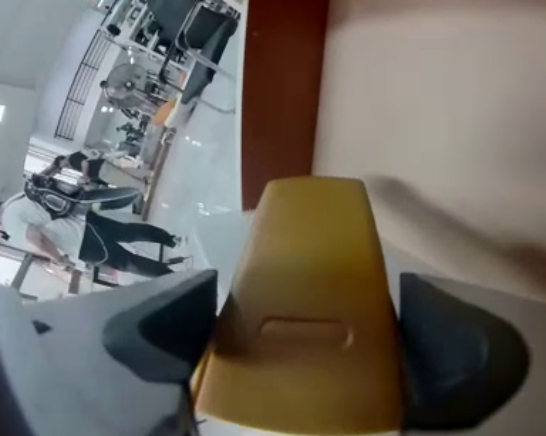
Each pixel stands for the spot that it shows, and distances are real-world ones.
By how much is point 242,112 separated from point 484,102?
8.08 inches

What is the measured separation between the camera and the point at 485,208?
110 mm

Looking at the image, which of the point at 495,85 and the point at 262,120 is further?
the point at 262,120

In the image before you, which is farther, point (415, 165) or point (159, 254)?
point (159, 254)

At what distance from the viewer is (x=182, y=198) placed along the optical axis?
2356 millimetres

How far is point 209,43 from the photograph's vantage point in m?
1.08

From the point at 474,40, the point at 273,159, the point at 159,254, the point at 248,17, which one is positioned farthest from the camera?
the point at 159,254

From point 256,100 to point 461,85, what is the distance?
0.18m

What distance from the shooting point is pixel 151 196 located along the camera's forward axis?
391.6 centimetres

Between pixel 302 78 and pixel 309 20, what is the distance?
6.7cm

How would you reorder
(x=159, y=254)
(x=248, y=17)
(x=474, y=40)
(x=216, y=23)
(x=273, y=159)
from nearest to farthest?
1. (x=474, y=40)
2. (x=248, y=17)
3. (x=273, y=159)
4. (x=216, y=23)
5. (x=159, y=254)

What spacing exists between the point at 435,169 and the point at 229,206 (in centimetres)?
137.2

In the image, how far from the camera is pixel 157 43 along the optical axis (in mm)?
2899

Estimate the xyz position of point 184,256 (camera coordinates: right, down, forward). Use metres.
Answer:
(-0.818, 0.369, 2.012)

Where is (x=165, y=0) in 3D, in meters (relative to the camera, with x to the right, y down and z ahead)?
(-0.746, -1.278, 0.873)

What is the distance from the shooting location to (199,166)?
6.837 feet

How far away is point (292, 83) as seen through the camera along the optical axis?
19.9 cm

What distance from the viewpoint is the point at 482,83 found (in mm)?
85

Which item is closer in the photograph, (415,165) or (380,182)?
(415,165)

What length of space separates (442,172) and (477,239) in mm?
58

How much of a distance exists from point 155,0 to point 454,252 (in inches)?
73.23

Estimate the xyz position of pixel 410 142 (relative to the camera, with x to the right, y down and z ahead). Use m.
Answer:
(0.112, -0.058, 0.147)

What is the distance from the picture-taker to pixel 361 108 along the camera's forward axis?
176mm
